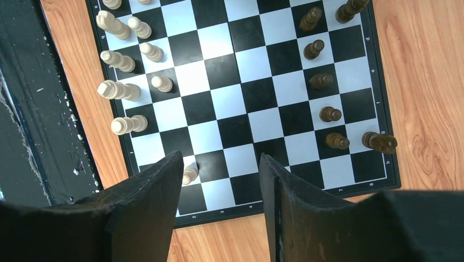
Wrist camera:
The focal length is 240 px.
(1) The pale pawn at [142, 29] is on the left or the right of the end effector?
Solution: left
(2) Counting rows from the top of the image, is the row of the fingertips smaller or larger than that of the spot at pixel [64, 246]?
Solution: smaller
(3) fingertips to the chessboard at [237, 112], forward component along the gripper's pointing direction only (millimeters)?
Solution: 88
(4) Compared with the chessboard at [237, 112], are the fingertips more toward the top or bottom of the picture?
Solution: bottom
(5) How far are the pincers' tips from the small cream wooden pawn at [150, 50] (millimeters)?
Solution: 135
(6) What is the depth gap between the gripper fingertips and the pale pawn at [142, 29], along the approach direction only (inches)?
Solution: 5.6
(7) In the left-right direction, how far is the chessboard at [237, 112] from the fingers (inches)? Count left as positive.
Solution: -0.5
